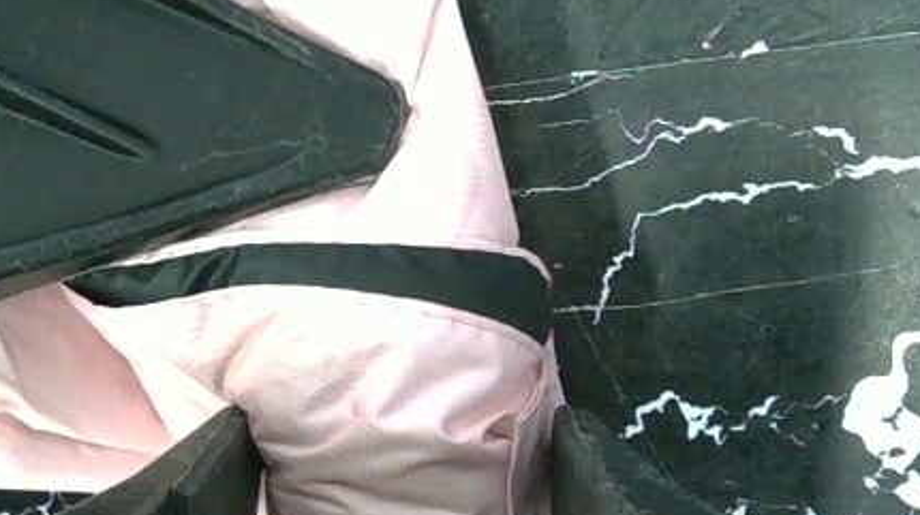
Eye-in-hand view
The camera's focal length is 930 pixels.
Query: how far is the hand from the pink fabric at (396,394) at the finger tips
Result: 2.6 cm
